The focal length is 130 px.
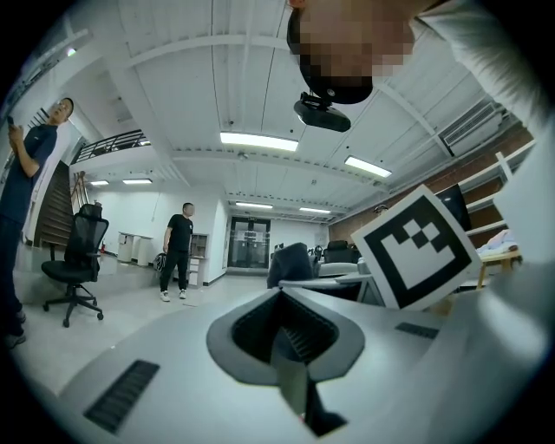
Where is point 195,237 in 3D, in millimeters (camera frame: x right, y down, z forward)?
(-2060, 354, 2946)

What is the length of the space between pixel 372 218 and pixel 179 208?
19.490 ft

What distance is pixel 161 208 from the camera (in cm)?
297.1

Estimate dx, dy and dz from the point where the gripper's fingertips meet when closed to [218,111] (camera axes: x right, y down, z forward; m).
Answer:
(-0.920, -1.781, 1.444)

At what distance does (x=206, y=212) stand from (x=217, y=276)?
1892mm

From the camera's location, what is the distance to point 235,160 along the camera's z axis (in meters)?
2.43

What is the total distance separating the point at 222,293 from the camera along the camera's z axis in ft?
7.76

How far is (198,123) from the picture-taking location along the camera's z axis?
170.9 cm

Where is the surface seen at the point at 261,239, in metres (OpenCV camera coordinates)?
(-0.627, 0.633, 4.875)

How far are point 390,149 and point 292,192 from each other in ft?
9.43

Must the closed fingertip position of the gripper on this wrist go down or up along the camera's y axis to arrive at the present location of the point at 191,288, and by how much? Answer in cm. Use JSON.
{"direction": "down", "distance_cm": 135.5}

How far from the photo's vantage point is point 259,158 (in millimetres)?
2521

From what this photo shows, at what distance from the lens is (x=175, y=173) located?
9.733 ft

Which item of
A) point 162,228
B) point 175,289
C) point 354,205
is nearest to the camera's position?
point 175,289

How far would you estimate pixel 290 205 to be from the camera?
4654 millimetres

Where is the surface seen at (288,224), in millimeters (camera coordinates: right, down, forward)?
(396, 44, 5033)

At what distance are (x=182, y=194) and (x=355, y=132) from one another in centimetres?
438.8

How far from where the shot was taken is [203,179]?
341.3cm

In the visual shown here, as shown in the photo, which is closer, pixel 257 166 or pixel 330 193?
pixel 257 166

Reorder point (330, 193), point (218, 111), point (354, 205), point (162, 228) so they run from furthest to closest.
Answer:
1. point (354, 205)
2. point (330, 193)
3. point (162, 228)
4. point (218, 111)

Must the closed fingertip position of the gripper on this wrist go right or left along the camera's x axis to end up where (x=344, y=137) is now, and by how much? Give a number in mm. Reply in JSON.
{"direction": "right", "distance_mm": 1190}

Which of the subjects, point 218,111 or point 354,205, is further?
point 354,205

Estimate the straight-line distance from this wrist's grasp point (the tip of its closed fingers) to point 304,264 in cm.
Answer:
4.5

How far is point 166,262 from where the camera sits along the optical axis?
5.517 feet

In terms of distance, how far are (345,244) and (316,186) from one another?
202.6cm

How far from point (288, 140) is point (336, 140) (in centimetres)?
102.7

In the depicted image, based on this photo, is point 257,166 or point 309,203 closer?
point 257,166
